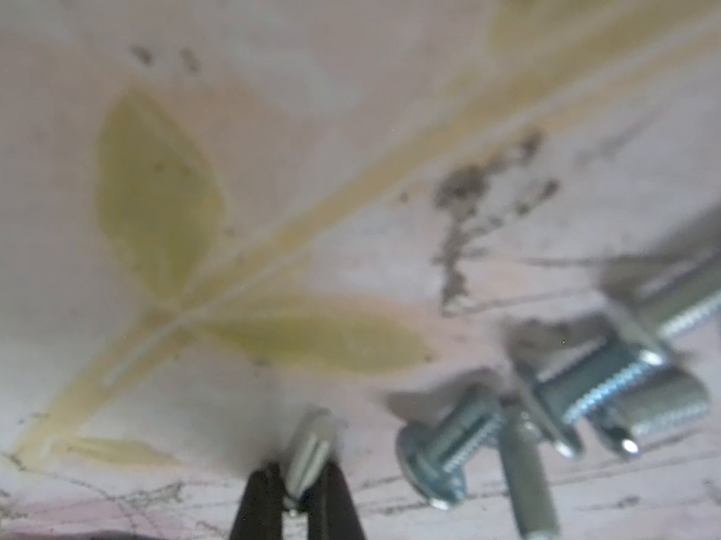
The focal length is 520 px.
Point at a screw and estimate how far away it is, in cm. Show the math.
Location: (434, 452)
Opposite edges: (407, 479), (503, 422)
Size in the image = sqrt((503 - 407)^2 + (479 - 422)^2) = 112 px
Actual size ≈ 1.6 cm
Distance from the camera = focal length * actual size / size in the image = 520 * 1.6 / 112 = 7.4 cm
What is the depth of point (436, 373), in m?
0.072
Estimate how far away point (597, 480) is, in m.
0.095
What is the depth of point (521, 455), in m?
0.074
